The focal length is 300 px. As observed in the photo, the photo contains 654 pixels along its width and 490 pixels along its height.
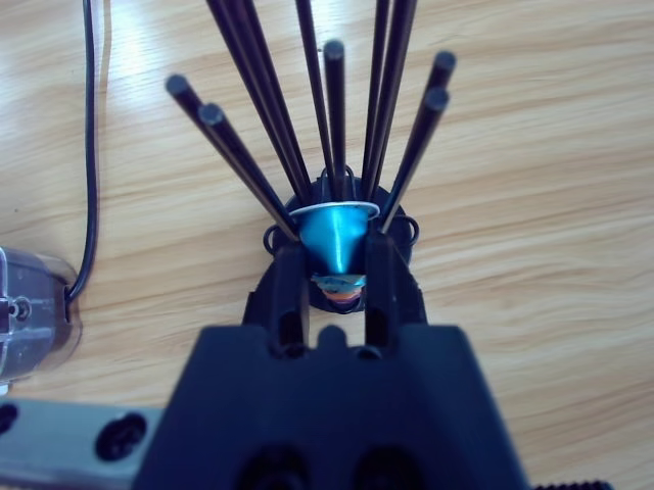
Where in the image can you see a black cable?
(90, 143)

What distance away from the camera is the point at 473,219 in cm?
24.6

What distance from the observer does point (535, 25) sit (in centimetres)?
27.1

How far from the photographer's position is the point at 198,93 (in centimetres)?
27.0

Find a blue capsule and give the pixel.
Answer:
[336, 238]

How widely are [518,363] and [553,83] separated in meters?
0.242

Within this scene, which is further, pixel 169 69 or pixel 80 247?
pixel 169 69

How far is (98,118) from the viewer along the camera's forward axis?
0.880 feet

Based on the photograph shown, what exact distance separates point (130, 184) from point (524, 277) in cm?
33.3

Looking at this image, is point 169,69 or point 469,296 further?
point 169,69

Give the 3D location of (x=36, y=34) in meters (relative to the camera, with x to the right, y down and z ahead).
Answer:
(-0.304, -0.229, 0.288)

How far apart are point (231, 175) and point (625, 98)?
1.153 feet

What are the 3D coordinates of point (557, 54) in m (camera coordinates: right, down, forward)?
(0.200, -0.183, 0.266)

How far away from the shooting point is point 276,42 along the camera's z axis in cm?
27.6

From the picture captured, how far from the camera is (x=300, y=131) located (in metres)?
0.261

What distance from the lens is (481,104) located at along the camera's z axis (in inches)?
10.26

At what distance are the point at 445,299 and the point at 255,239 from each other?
0.519ft

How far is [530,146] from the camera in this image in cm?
25.4

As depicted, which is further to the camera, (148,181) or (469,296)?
(148,181)
